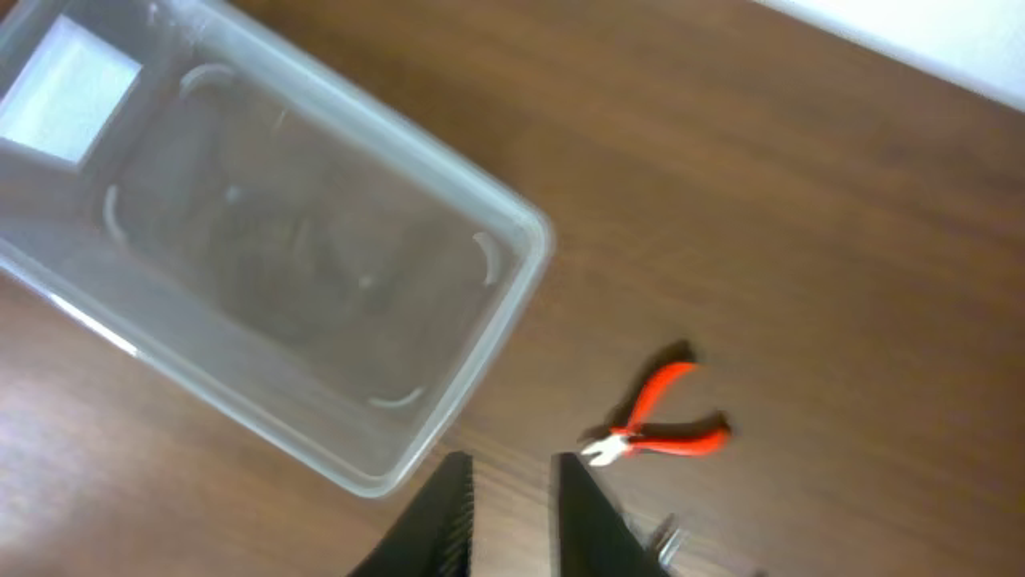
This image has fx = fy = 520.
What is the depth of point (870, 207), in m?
0.397
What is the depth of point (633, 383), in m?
0.389
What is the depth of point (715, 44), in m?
0.397
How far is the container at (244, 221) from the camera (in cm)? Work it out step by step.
True size ≈ 25.6 cm
Opposite edges: (140, 358), (326, 68)
Size in pixels = √((326 - 140)² + (358 - 68)²) = 345 px
Depth = focal length × true size / size in pixels = 520 × 25.6 / 345 = 38.6 cm
